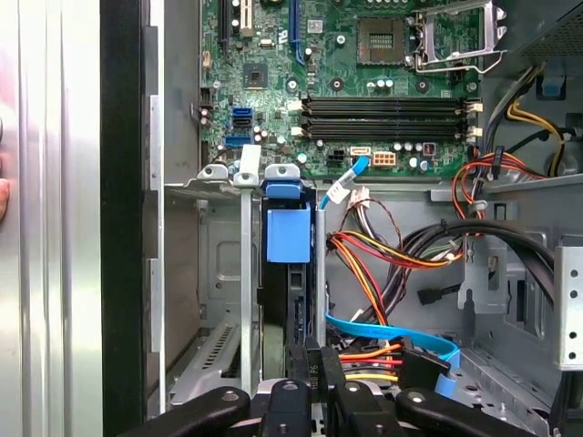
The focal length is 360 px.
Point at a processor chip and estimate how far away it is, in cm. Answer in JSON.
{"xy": [381, 35], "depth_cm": 31.4}
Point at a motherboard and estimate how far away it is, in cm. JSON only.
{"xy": [312, 81], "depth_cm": 31.6}
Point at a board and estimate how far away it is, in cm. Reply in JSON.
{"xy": [246, 75], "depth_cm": 31.5}
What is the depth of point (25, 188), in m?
0.337
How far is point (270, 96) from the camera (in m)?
0.316
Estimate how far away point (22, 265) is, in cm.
33.9
